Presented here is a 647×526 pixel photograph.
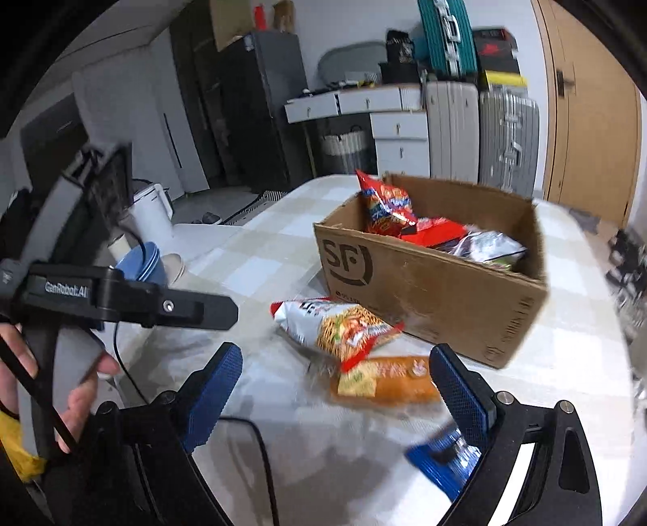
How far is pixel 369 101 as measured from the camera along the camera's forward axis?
1.328 meters

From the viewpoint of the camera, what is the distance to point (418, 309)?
0.220 meters

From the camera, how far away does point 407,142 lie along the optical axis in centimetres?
141.8

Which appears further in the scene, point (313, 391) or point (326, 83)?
point (326, 83)

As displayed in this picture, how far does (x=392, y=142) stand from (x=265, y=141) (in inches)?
44.97

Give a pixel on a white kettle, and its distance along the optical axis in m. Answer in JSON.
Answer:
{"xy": [151, 208], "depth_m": 0.789}

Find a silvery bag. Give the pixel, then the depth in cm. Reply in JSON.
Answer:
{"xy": [491, 244], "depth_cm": 22.6}

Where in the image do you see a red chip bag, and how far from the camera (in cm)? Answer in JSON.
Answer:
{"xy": [385, 204], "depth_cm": 29.2}

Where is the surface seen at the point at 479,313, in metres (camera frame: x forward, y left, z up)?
(0.178, -0.119, -0.028)

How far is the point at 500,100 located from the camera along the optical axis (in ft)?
2.939

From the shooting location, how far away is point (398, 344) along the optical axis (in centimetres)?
26.6

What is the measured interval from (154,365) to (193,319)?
27.3cm

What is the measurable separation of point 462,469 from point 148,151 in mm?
4031

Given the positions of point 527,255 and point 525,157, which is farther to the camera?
point 525,157

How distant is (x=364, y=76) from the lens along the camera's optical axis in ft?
4.731

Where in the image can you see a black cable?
(265, 454)

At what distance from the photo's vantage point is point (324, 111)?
148.4cm

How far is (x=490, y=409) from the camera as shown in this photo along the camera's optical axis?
0.199ft

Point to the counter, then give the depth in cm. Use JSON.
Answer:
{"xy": [259, 259], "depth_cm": 45.5}

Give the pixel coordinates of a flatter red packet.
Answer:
(440, 231)

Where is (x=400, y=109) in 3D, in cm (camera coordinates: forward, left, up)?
(128.9, -42.4, 109.2)

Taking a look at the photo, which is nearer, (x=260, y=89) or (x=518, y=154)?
(x=518, y=154)

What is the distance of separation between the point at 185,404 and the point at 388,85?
1.784 m
